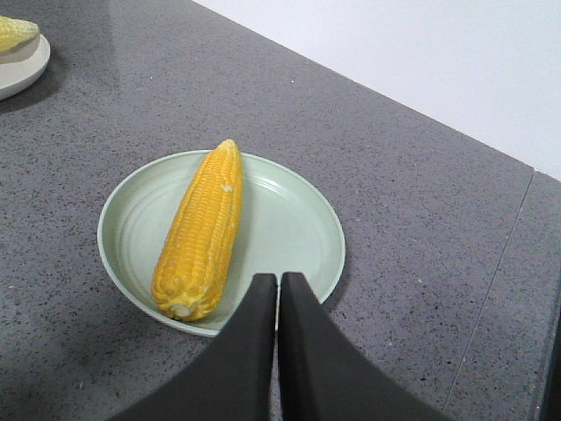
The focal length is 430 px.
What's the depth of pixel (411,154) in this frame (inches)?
20.6 in.

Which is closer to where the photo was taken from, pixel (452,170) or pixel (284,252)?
Pixel (284,252).

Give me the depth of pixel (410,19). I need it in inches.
22.3 in.

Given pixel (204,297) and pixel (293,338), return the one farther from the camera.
Pixel (204,297).

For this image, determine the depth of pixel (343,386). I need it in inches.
2.6 in.

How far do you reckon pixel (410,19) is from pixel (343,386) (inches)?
23.0 in.

